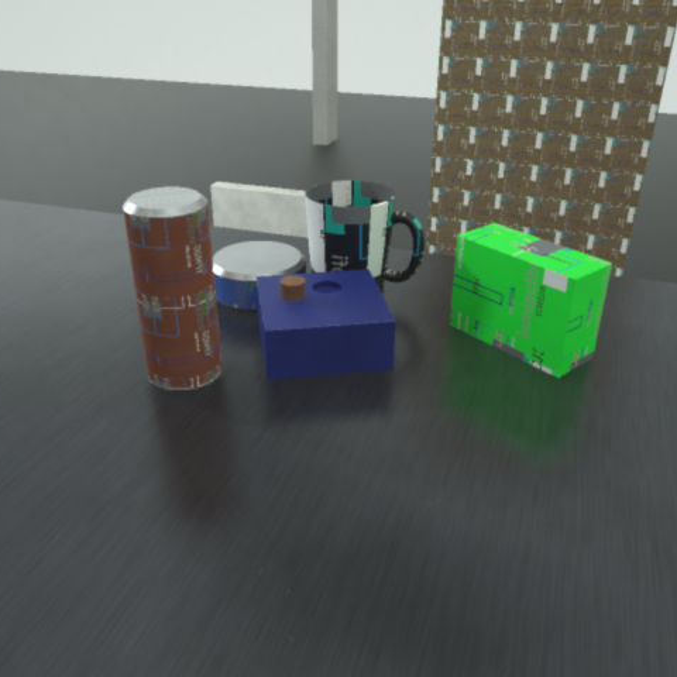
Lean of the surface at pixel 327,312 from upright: 90°
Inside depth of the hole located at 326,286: 0.5 centimetres
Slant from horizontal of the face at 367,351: 90°
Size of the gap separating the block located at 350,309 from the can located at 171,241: 3.2 centimetres
